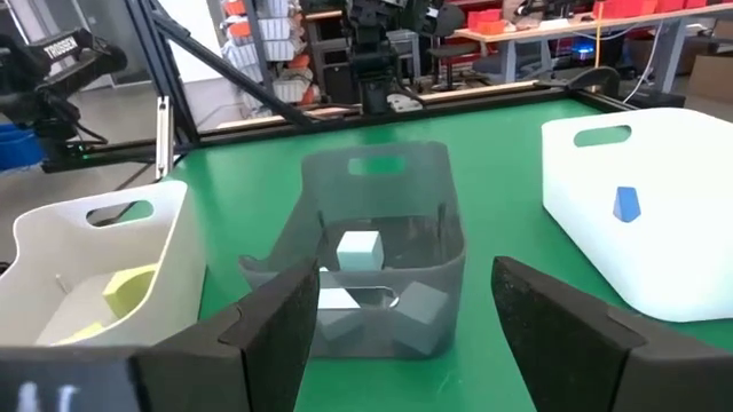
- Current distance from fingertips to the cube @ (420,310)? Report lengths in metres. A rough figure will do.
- 0.11 m
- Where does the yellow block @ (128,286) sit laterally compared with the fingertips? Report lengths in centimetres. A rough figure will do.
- Left 20 cm
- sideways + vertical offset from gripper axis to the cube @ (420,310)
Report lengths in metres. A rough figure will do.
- Right 0.02 m, then down 0.07 m
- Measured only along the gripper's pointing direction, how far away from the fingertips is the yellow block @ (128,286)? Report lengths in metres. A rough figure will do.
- 0.16 m
